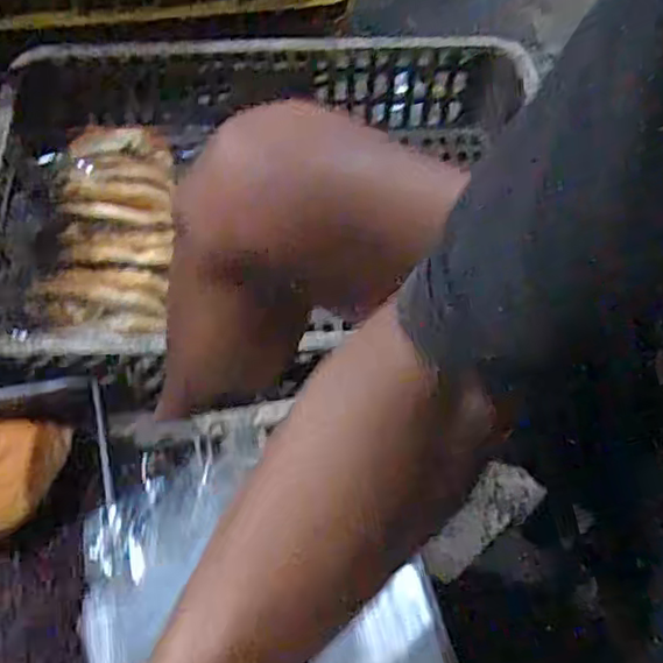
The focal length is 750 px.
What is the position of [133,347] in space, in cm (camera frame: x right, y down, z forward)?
(-17.9, 1.5, 66.6)

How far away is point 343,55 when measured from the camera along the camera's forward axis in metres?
0.883

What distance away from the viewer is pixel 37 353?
661 millimetres

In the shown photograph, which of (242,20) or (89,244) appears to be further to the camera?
(242,20)

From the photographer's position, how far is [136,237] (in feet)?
2.651

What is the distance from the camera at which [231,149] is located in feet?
1.351

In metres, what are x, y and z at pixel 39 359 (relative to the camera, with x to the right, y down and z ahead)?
(-0.266, 0.025, 0.668)

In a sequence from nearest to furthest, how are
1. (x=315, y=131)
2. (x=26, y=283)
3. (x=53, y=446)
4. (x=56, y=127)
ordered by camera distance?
(x=315, y=131) → (x=53, y=446) → (x=26, y=283) → (x=56, y=127)

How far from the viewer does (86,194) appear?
2.651 ft

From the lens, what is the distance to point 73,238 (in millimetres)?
783

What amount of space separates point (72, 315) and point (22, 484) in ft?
1.020

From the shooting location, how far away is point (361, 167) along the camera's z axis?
1.435 ft

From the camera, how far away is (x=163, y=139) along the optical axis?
2.940 feet

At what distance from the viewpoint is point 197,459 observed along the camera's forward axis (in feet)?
1.711

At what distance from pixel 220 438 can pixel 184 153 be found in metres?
0.502

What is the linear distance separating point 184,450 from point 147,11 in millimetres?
614

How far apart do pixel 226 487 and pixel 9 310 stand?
1.085 ft

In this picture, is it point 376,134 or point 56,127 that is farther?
point 56,127

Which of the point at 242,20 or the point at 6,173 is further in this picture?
the point at 242,20

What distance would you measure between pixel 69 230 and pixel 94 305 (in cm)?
10.1

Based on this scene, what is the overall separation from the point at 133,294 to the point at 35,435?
301 millimetres

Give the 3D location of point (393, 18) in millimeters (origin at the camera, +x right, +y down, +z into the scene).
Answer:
(82, -421, 1007)

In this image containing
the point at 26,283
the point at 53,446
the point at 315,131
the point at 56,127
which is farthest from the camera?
the point at 56,127
